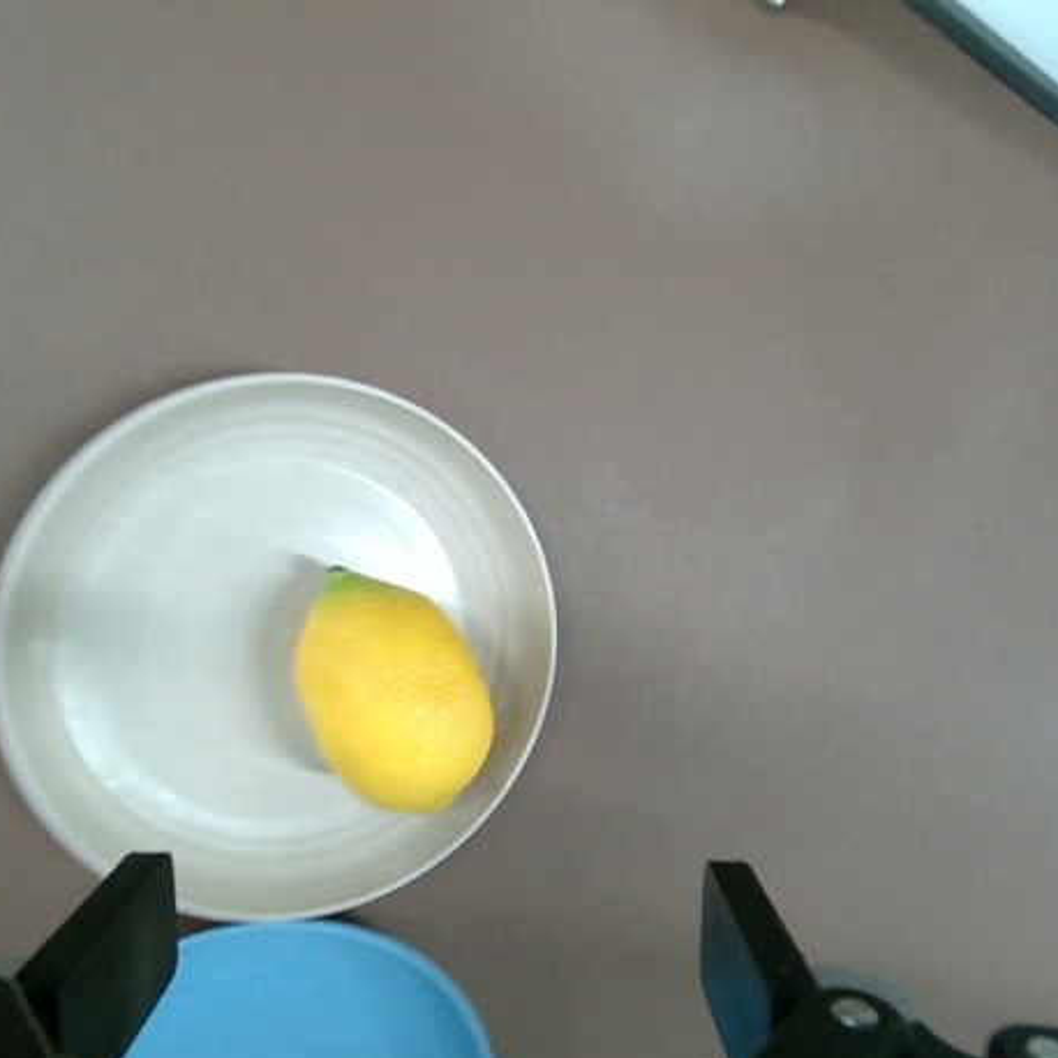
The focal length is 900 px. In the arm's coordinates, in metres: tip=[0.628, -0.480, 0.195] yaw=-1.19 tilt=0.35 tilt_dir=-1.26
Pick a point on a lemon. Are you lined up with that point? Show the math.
Lemon: at (391, 694)
Where the gripper would land: (317, 709)
Error right in the image ≈ 0.022 m
Error up in the image ≈ 0.006 m
Image right, in the arm's axes = (cos(yaw), sin(yaw)) = (cos(-1.19), sin(-1.19)) = (0.372, -0.928)
Image up, in the arm's axes = (-sin(yaw), cos(yaw)) = (0.928, 0.372)
Move = error right * image right + error up * image up = 0.022 * (0.372, -0.928) + 0.006 * (0.928, 0.372) = (0.014, -0.018) m
New position = tip + move = (0.628, -0.480) + (0.014, -0.018) = (0.642, -0.498) m
Distance to move = sqrt(0.014^2 + (-0.018)^2) = 0.023 m
Lined up (within 0.02 m)? 0.023 >= 0.02, so no
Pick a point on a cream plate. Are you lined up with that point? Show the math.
Cream plate: at (142, 694)
Where the gripper would land: (317, 709)
Error right in the image ≈ -0.056 m
Error up in the image ≈ 0.002 m
Image right, in the arm's axes = (cos(yaw), sin(yaw)) = (cos(-1.19), sin(-1.19)) = (0.372, -0.928)
Image up, in the arm's axes = (-sin(yaw), cos(yaw)) = (0.928, 0.372)
Move = error right * image right + error up * image up = -0.056 * (0.372, -0.928) + 0.002 * (0.928, 0.372) = (-0.019, 0.053) m
New position = tip + move = (0.628, -0.480) + (-0.019, 0.053) = (0.609, -0.427) m
Distance to move = sqrt((-0.019)^2 + 0.053^2) = 0.056 m
Lined up (within 0.02 m)? 0.056 >= 0.02, so no
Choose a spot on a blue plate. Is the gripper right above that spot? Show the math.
Blue plate: at (303, 1026)
Where the gripper would land: (317, 709)
Error right in the image ≈ -0.007 m
Error up in the image ≈ -0.137 m
Image right, in the arm's axes = (cos(yaw), sin(yaw)) = (cos(-1.19), sin(-1.19)) = (0.372, -0.928)
Image up, in the arm's axes = (-sin(yaw), cos(yaw)) = (0.928, 0.372)
Move = error right * image right + error up * image up = -0.007 * (0.372, -0.928) + (-0.137) * (0.928, 0.372) = (-0.130, -0.044) m
New position = tip + move = (0.628, -0.480) + (-0.130, -0.044) = (0.498, -0.524) m
Distance to move = sqrt((-0.130)^2 + (-0.044)^2) = 0.137 m
Lined up (within 0.02 m)? 0.137 >= 0.02, so no
